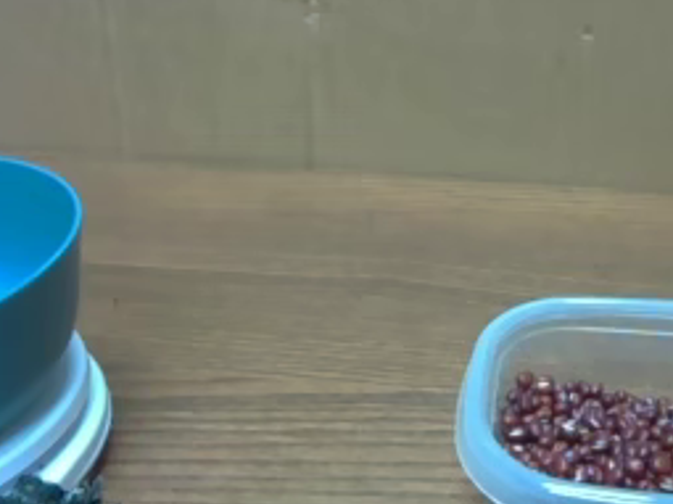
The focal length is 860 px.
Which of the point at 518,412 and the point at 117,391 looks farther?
the point at 117,391

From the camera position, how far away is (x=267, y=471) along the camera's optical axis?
367 millimetres

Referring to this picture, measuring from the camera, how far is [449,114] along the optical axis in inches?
23.88

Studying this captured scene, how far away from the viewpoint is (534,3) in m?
0.555

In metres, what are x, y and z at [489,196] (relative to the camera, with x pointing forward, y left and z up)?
(0.595, -0.109, 0.039)

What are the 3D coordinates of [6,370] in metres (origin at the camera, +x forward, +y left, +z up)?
(0.318, 0.107, -0.039)

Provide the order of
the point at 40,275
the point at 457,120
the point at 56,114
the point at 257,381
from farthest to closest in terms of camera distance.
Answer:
the point at 56,114, the point at 457,120, the point at 257,381, the point at 40,275

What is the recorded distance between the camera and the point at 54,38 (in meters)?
0.659

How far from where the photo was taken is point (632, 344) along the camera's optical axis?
329 mm

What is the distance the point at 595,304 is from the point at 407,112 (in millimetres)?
312

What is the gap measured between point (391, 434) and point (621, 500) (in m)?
0.154

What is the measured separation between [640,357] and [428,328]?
14.2 cm

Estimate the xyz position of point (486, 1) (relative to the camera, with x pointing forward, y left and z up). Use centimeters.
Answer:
(56.3, -10.1, 16.9)

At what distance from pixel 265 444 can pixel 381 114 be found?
0.305m

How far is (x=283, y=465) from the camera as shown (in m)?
0.370

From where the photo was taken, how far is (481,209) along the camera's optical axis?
0.578 m

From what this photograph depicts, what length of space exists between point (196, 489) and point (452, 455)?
103 millimetres

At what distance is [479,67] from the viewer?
1.922 ft

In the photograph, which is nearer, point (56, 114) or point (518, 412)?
point (518, 412)

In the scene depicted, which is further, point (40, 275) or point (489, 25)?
point (489, 25)

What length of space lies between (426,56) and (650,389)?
0.327 metres

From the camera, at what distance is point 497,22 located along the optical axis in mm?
568

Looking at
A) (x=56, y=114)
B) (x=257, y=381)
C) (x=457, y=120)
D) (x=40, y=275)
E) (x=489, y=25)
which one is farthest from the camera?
(x=56, y=114)
